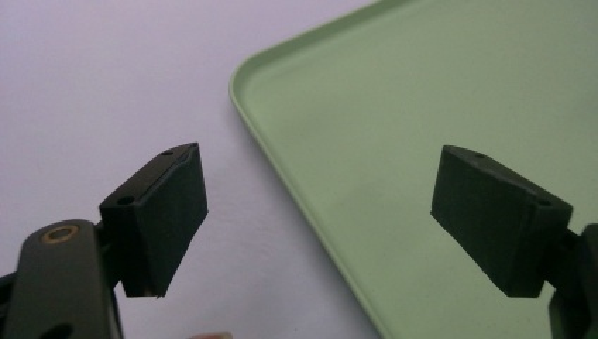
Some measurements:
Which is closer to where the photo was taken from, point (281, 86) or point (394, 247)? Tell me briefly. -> Should be point (394, 247).
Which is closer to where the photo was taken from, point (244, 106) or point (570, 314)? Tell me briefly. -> Should be point (570, 314).
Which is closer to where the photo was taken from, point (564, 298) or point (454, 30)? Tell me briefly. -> Should be point (564, 298).
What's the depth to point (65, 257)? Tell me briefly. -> That's 6.2 cm.
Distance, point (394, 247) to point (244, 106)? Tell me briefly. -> approx 12.9 cm
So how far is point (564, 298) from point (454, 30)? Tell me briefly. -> roughly 22.7 cm
